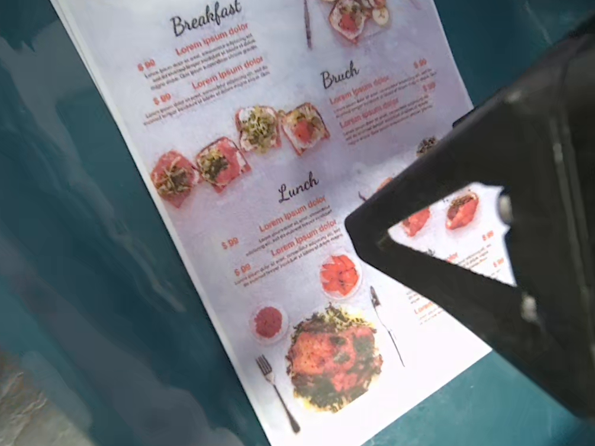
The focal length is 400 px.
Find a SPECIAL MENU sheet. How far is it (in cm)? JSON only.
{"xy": [257, 35], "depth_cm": 15.4}
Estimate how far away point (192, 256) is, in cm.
15.1
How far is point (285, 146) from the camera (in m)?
0.159
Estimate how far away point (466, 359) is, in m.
0.187
